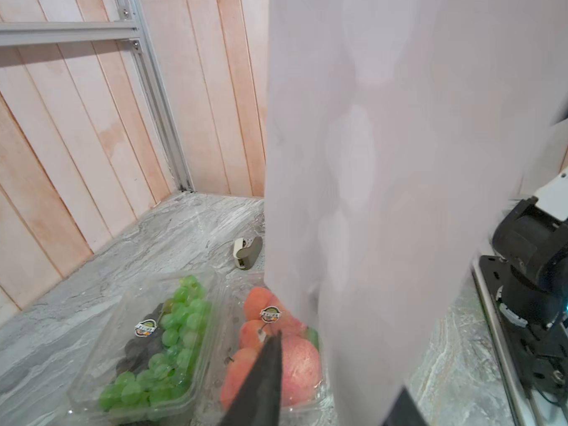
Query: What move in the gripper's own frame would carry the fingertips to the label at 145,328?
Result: left 7.9 inches; down 7.6 inches; forward 6.2 inches
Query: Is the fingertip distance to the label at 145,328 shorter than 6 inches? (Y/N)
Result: N
